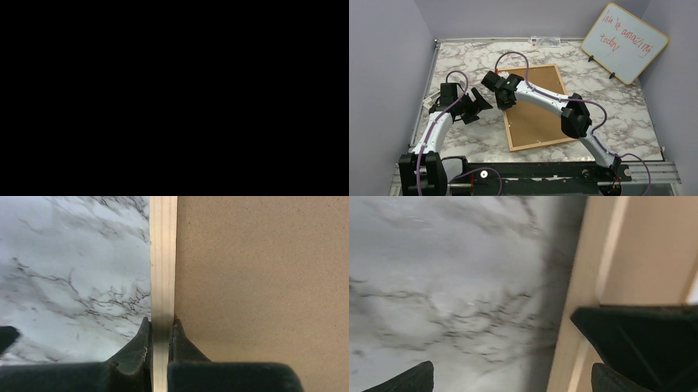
How far is the rail seen at (577, 372) in front of your fingers, counting only the gripper's forward direction?
A. 4.0 centimetres
B. 6.8 centimetres
A
Lateral offset direction of the rail seen at (577, 372) relative to the TCP: left or right?
A. left
B. right
B
